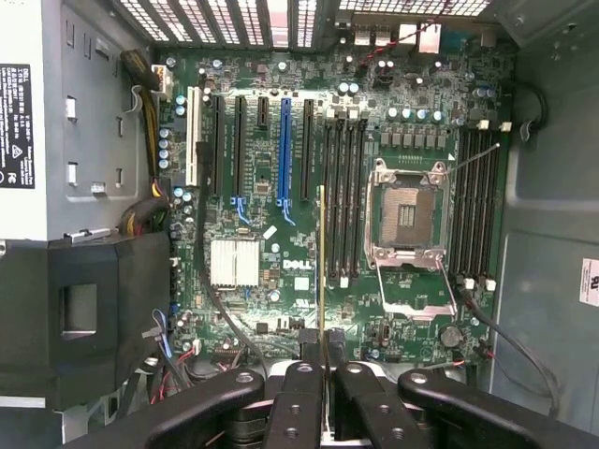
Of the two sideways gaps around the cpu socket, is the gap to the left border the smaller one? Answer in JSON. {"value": "no"}
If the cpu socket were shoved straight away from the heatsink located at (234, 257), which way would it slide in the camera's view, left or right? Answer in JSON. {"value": "right"}
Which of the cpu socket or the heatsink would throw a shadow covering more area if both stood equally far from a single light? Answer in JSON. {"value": "the cpu socket"}
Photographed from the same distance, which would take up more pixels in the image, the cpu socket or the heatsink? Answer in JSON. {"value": "the cpu socket"}
